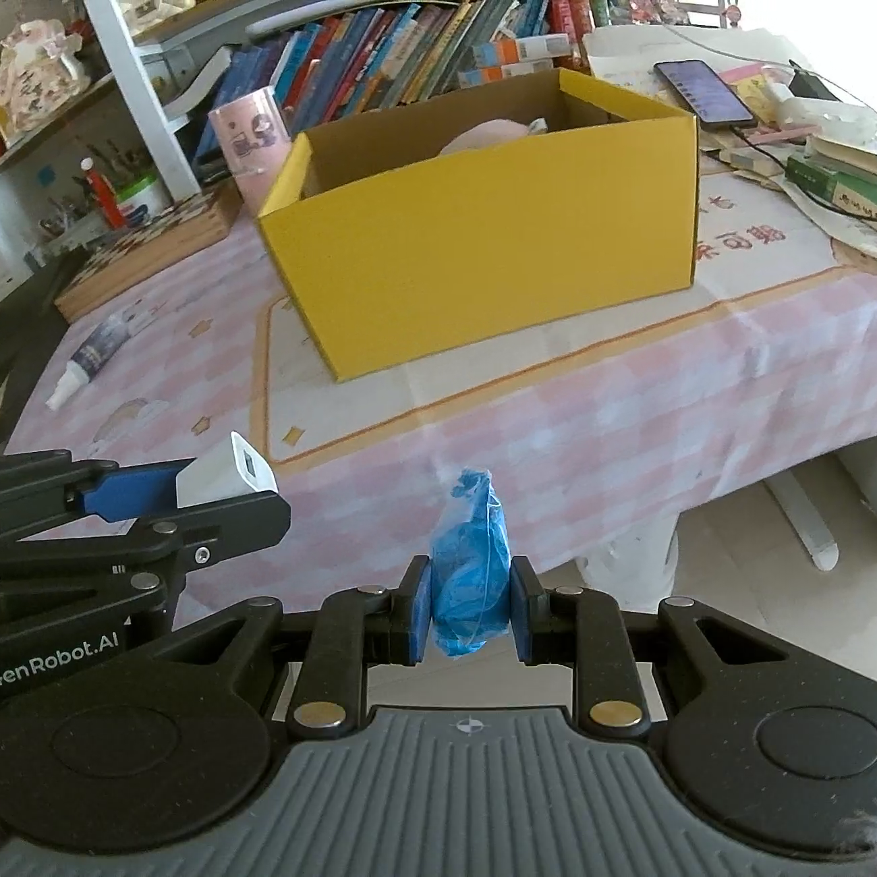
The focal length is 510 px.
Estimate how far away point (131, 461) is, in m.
0.309
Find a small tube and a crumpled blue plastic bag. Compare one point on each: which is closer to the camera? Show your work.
Small tube: pixel (90, 357), depth ~ 39.9 cm
Crumpled blue plastic bag: pixel (470, 574), depth ~ 13.3 cm
Depths: 13.3 < 39.9
Closer: crumpled blue plastic bag
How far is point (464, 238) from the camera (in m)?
0.246
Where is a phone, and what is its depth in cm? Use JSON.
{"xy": [700, 92], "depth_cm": 44.4}
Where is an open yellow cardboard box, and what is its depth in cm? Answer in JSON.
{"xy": [485, 249], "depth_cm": 25.3}
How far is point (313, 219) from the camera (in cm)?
22.2
